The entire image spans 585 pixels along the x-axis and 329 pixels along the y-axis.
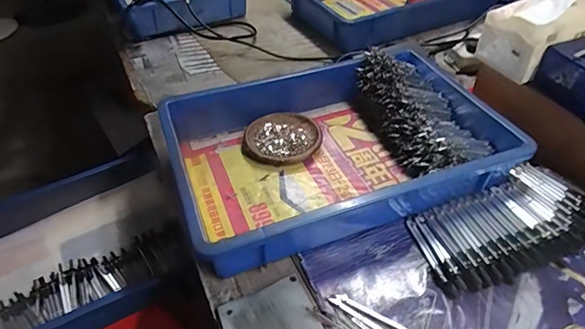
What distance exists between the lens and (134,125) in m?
1.456

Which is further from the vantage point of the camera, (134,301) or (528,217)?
(134,301)

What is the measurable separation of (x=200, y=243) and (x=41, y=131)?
133.2 cm

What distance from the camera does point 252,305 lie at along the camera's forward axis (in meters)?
0.426

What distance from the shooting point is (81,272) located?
61.6 cm

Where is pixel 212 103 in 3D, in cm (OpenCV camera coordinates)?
(-12.1, -9.2, 60.9)

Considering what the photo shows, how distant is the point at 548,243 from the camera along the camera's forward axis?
1.492 ft

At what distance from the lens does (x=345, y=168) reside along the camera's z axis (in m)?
0.578

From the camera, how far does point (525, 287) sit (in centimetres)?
44.7

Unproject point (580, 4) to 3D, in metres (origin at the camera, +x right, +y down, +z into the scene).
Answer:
(0.368, -0.204, 0.517)

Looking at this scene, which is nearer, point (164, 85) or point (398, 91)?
point (398, 91)

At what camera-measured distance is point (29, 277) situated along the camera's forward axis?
0.629 m

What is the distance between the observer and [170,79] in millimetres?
769

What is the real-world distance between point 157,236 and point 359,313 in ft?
1.286

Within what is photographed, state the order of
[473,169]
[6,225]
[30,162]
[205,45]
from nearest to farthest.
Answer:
[473,169] < [6,225] < [205,45] < [30,162]

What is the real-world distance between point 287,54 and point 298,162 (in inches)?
13.96

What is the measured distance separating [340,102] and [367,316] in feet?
1.219

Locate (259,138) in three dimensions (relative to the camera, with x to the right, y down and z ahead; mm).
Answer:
(-49, -39, 608)

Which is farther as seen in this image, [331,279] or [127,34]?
[127,34]

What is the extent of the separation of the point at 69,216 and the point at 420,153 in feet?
1.960

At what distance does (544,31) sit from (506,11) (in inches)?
2.39

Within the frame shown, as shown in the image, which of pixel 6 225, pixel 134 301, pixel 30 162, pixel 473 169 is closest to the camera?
pixel 473 169

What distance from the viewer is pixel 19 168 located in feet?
4.681
